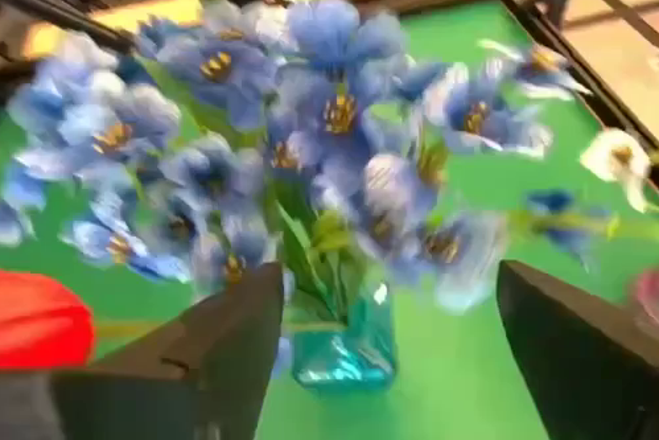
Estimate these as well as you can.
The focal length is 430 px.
[request] Report the distance the blue vase at (345, 358) lies ahead of the fingertips along the gripper's heading. Answer in a sentence.
[reply] That'd be 12.7 cm.
[request] From the jaws, how far left or right is the blue vase at (345, 358)? Tell me briefly.
[reply] Looks like 1.2 cm left.
[request] how much up/down does the arm need to go, in the end effector's frame, to face the blue vase at (345, 358) straight on
Answer in a sentence.
[reply] That's 12.6 cm down, gripper frame.
